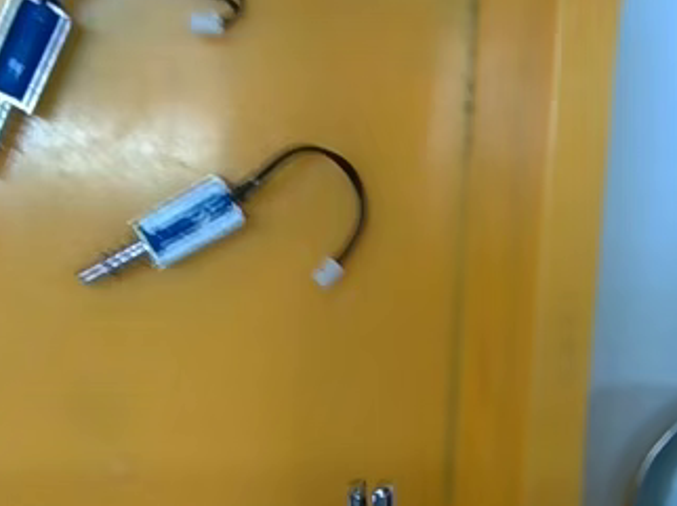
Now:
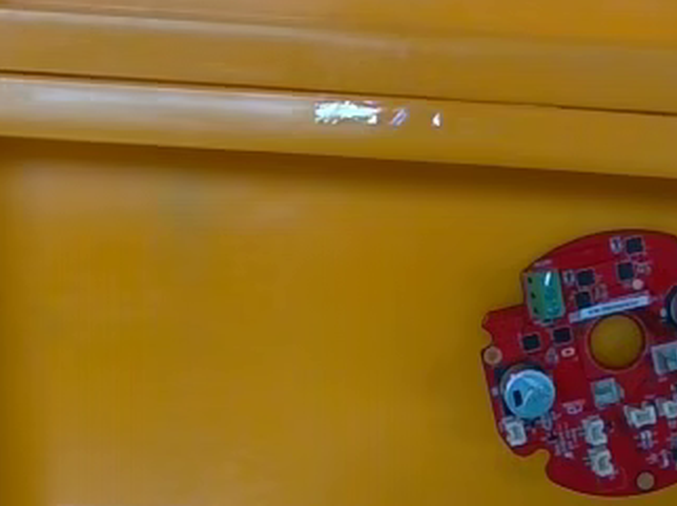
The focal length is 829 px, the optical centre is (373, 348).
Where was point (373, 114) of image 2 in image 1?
out of view
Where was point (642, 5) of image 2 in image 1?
out of view
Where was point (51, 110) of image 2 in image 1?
out of view
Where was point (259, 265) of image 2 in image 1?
out of view
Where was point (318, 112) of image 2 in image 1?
out of view
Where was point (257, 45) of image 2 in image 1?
out of view
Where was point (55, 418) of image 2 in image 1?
out of view
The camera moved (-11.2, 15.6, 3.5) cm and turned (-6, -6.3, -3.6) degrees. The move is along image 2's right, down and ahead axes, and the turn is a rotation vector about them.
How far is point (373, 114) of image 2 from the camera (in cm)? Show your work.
Match in image 1: out of view, so can't triangulate
Depth ≈ 20.3 cm
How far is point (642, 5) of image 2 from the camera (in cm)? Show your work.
Match in image 1: out of view, so can't triangulate
Depth ≈ 25.6 cm
